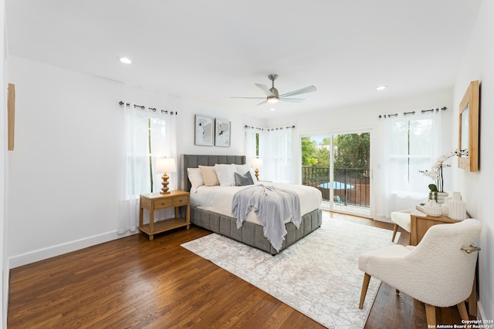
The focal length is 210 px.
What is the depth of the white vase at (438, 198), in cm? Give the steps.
Edges: (428, 195), (447, 196)
Physical size ≈ 18.7 cm
Apparent size = √((447 - 428)² + (196 - 195)²) = 19 px
Distance from the camera = focal length × physical size / apparent size = 210 × 18.7 / 19 = 206.7 cm
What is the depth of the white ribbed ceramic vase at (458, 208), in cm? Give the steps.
Edges: (457, 200), (457, 220)
Physical size ≈ 18.5 cm
Apparent size = 220 - 200 = 20 px
Distance from the camera = focal length × physical size / apparent size = 210 × 18.5 / 20 = 194.2 cm
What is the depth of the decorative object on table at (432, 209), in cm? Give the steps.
Edges: (423, 208), (441, 208)
Physical size ≈ 17.1 cm
Apparent size = 441 - 423 = 18 px
Distance from the camera = focal length × physical size / apparent size = 210 × 17.1 / 18 = 199.5 cm
